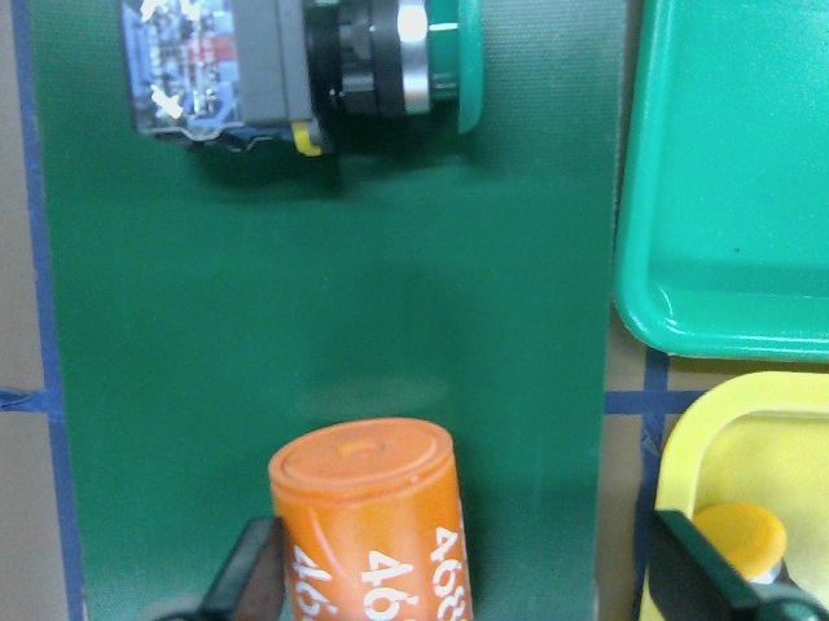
**Question:** Shifting the orange cylinder seen at (367, 501) which way, right or left in the camera view, would widen the horizontal gap between it and the yellow button seen at (746, 533)?
a. left
b. right
**Answer:** a

**Question:** Which side of the yellow button seen at (746, 533), right or left as the camera sees it, would you poke so that it slides closer to the orange cylinder seen at (367, 501)?
a. left
b. right
**Answer:** b

**Question:** For the orange cylinder seen at (367, 501) and the yellow button seen at (746, 533) to be equally far from the camera by moving only the yellow button seen at (746, 533), should the yellow button seen at (746, 533) go away from the camera or toward the camera?
a. toward the camera
b. away from the camera
**Answer:** a

**Question:** Which would a tape measure from the camera show a bigger reading for, the orange cylinder seen at (367, 501) or the yellow button seen at (746, 533)?
a. the orange cylinder
b. the yellow button
**Answer:** b

